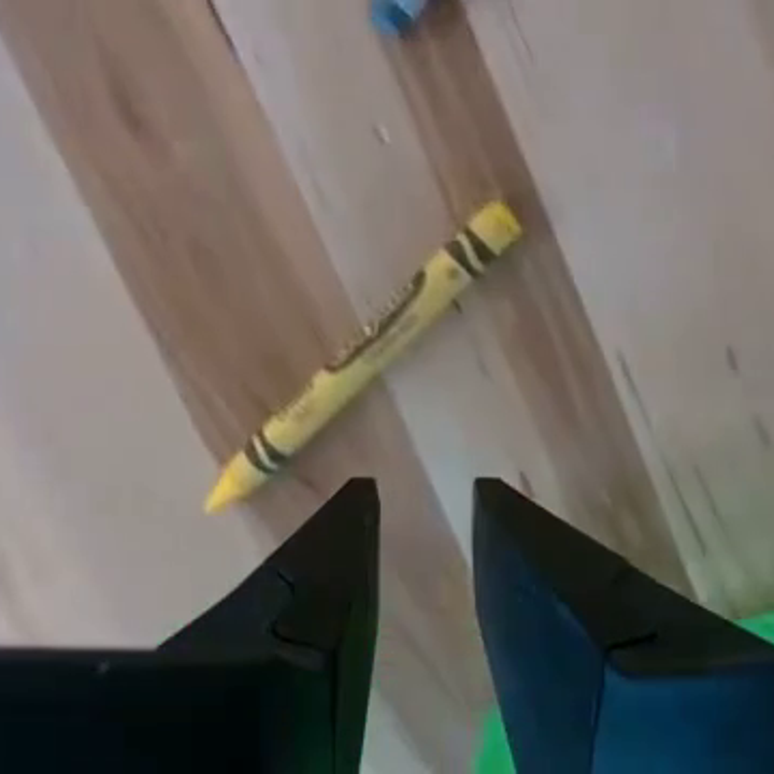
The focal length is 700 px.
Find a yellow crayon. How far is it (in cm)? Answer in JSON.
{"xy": [456, 265], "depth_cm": 14.3}
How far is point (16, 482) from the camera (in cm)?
16.8
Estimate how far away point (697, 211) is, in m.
0.138
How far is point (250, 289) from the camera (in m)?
0.151
